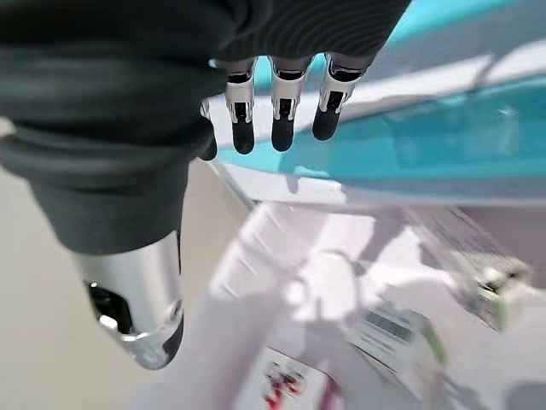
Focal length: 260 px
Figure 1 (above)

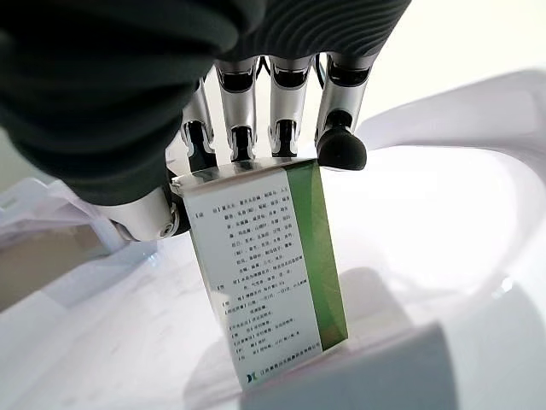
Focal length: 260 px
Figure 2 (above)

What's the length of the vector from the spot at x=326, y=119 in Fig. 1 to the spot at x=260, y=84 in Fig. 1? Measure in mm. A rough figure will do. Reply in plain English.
approx 59 millimeters
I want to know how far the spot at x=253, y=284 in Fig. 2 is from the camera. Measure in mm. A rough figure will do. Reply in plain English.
The depth is 76 millimeters.
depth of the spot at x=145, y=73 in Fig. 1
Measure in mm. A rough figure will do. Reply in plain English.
Maybe 43 millimeters.
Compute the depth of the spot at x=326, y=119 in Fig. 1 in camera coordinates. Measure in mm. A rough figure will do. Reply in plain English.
144 millimeters from the camera.
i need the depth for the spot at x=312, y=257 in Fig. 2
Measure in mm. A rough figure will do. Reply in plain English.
Somewhere near 81 millimeters.
